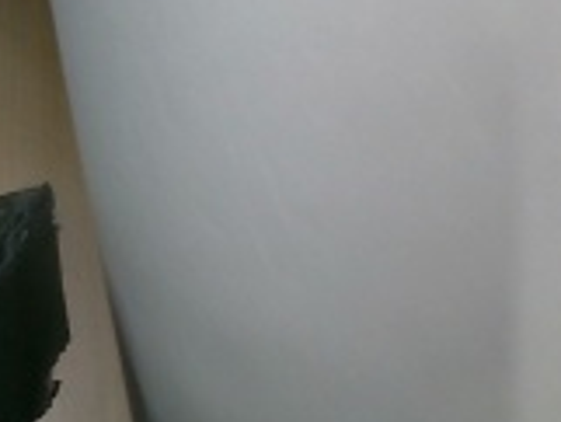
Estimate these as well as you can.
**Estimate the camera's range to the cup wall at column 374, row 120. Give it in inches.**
2.9

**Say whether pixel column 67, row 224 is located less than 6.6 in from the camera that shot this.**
no

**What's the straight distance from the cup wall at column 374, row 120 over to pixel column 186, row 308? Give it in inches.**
1.1

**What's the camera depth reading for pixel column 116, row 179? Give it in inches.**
3.4

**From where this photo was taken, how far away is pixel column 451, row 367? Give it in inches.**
3.0

